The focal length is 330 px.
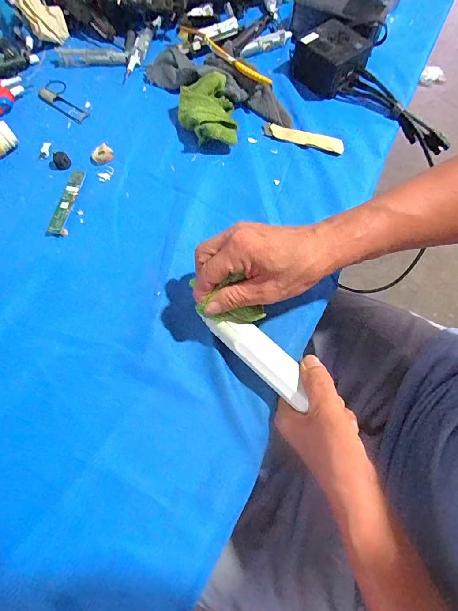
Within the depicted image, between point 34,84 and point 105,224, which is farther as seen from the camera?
point 34,84

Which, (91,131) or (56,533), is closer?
(56,533)

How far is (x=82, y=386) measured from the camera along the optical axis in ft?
1.073

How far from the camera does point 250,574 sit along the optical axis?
35.4 cm

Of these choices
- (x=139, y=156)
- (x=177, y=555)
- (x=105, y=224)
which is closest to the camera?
(x=177, y=555)

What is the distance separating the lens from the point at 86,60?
495 millimetres

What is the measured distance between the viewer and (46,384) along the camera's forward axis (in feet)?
1.079

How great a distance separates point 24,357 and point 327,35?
21.36 inches

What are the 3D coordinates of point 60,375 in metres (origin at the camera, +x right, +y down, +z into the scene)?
(-0.169, 0.070, 0.332)

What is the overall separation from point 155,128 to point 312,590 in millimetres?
576

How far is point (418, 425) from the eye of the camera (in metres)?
0.349

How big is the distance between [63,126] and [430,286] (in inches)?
40.70

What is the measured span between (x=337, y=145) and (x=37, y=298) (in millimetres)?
407

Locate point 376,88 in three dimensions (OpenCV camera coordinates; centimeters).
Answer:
(20.0, -29.6, 45.2)

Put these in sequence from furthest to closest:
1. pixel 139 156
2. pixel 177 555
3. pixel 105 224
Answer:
1. pixel 139 156
2. pixel 105 224
3. pixel 177 555

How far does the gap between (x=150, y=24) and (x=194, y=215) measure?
35.9 centimetres

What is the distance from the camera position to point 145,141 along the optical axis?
1.457 feet

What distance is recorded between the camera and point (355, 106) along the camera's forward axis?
0.460 meters

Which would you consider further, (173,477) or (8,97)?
(8,97)

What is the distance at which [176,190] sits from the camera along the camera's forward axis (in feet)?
1.344

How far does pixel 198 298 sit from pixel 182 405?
4.14 inches

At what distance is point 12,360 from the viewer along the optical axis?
13.19 inches

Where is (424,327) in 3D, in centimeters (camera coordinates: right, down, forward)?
(25.5, 2.9, 43.2)
